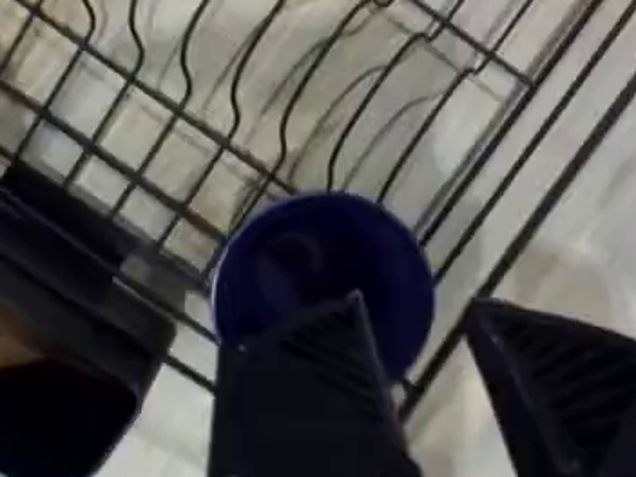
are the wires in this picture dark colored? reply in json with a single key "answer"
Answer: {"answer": "yes"}
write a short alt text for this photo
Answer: A blurry view from above of a round dark blue object on a black wire rack, with dark gripper fingers in front.
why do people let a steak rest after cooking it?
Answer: Resting helps the meat hold on to its juices when it's cut.
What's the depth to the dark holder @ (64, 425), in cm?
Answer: 24.5 centimeters
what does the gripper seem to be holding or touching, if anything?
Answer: maybe the round blue object
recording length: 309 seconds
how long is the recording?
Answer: 309 seconds
